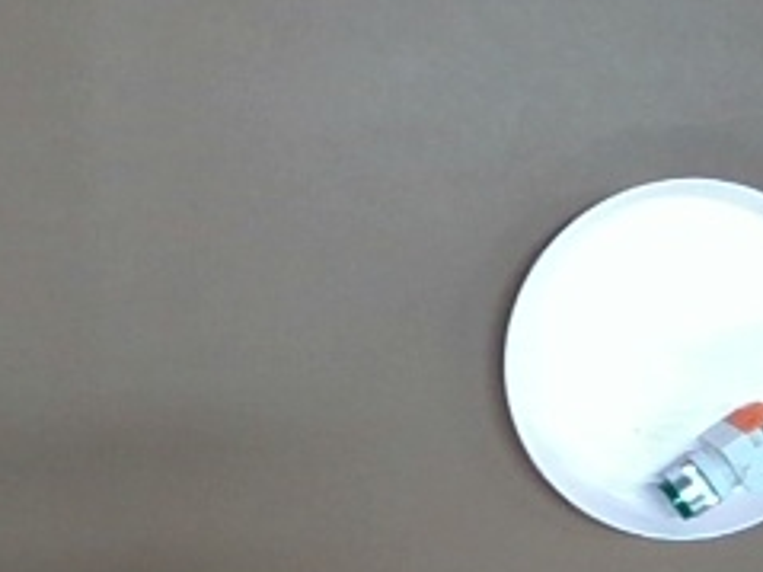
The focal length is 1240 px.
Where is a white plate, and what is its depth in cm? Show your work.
Pixel: (691, 301)
Edge pixels: (687, 180), (687, 538)
Span in pixels = 538 − 180 = 358 px
Physical span ≈ 18.3 cm
Distance from the camera = focal length × physical span ÷ span in pixels = 1240 × 18.3 ÷ 358 = 63.4 cm
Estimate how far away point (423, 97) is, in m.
0.63
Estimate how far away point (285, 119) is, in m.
0.64
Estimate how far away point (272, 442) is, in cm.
65.3
